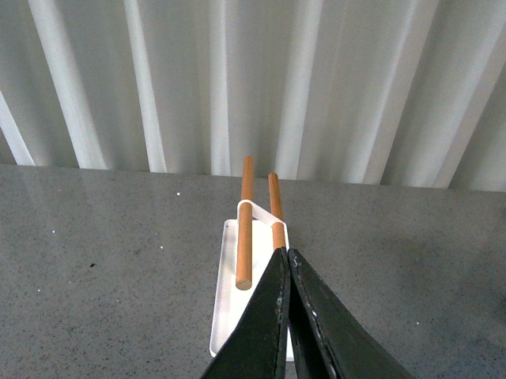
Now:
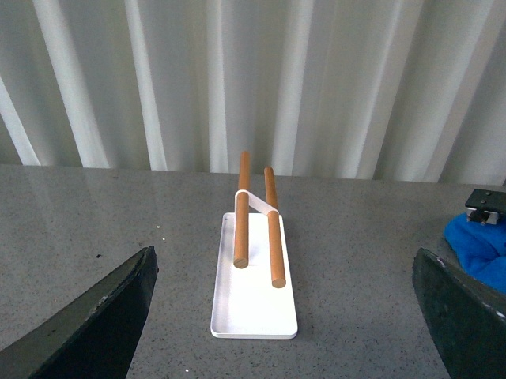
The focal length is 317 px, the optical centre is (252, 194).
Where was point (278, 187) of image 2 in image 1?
[282, 192]
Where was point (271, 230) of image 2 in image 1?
[276, 245]
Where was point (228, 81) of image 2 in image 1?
[231, 81]
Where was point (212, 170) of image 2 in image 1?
[213, 173]
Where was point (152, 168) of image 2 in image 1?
[151, 170]
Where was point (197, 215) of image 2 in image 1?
[197, 222]
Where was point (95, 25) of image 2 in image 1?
[92, 20]
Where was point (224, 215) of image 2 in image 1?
[226, 222]
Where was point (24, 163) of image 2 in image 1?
[19, 163]
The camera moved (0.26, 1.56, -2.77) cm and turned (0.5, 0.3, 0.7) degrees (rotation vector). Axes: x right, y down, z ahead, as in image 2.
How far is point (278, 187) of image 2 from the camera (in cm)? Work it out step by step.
Same point in image 1: (282, 192)
Lens distortion: small
Corrected for the turn = (282, 192) rotated by (-0.5, -0.3, -0.7) degrees = (280, 194)
Shift in y = 194 - 187 = 7 px, too small to triangulate
Depth by eye ≈ 69.2 cm
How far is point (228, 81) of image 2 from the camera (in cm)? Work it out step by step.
Same point in image 1: (231, 81)
Lens distortion: small
Corrected for the turn = (231, 81) rotated by (-0.5, -0.3, -0.7) degrees = (228, 84)
Shift in y = 84 - 81 = 3 px, too small to triangulate
Depth by eye ≈ 60.6 cm
